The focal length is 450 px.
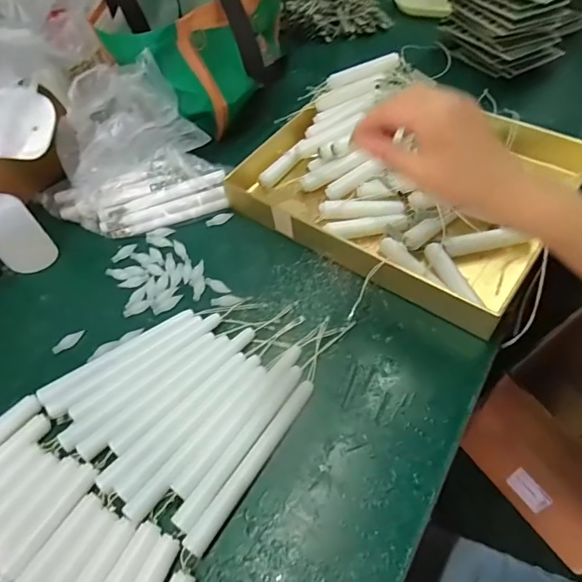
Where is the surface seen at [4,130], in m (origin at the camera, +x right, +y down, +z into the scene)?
(-0.266, -0.150, 0.416)

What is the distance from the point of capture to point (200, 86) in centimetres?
50.4

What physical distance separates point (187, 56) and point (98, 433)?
0.391 meters

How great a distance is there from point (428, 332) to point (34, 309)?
40.1cm

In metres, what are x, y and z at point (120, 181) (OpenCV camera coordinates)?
(-0.189, -0.122, 0.495)

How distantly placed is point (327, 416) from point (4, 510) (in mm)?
261

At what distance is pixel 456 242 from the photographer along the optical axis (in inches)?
17.09

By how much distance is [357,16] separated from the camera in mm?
703

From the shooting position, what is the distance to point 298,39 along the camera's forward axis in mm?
726

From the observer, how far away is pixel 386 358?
397 mm

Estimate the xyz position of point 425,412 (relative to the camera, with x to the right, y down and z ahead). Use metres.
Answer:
(0.111, 0.100, 0.367)

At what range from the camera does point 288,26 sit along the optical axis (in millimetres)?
714

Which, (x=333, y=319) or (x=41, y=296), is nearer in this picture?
(x=333, y=319)

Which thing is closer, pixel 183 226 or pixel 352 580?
pixel 352 580

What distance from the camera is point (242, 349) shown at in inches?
16.14

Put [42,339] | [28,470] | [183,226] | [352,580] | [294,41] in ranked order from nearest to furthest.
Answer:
[352,580]
[28,470]
[42,339]
[183,226]
[294,41]

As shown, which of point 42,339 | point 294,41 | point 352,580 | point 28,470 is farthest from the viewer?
point 294,41

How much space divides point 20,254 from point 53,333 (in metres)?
0.100

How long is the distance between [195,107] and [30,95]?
168 millimetres

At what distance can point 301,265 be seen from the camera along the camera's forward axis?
464 mm

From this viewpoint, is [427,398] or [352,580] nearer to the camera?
[352,580]

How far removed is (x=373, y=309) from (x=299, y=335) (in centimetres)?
7.4

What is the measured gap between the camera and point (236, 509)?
338 mm
